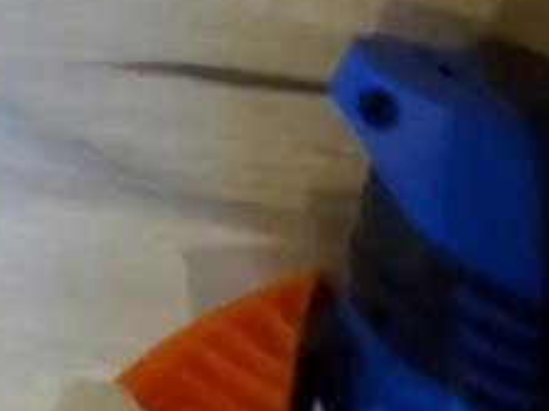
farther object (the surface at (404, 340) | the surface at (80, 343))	The surface at (80, 343)
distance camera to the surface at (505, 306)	176 millimetres
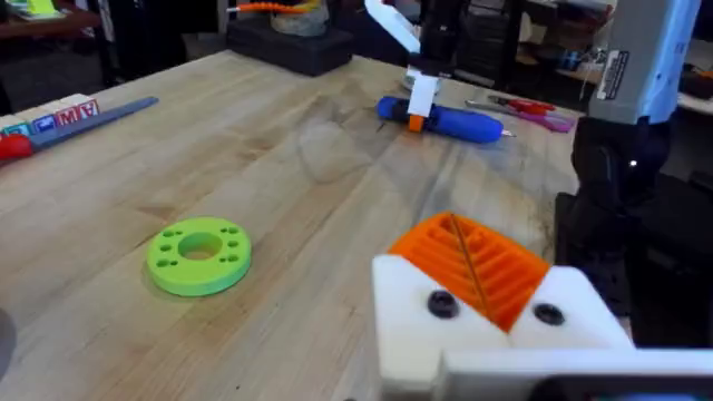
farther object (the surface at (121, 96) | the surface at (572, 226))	The surface at (121, 96)
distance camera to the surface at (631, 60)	371 millimetres
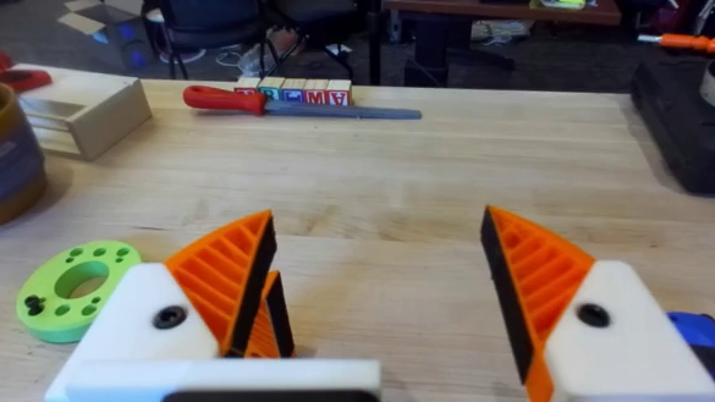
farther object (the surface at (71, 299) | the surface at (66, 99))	The surface at (66, 99)
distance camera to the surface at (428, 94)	624 millimetres
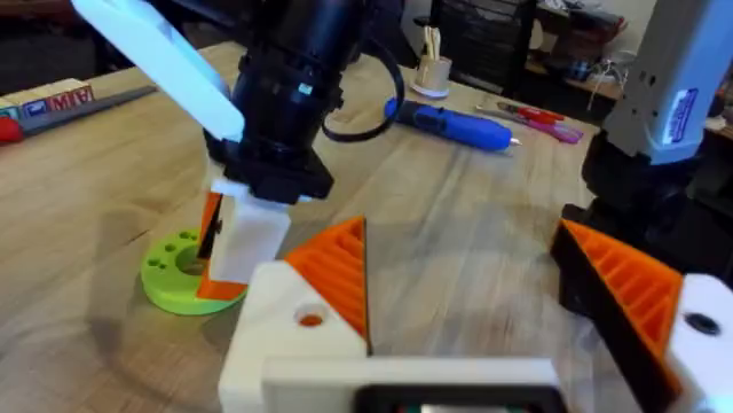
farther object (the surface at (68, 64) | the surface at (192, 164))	The surface at (68, 64)
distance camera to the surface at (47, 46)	2657 millimetres
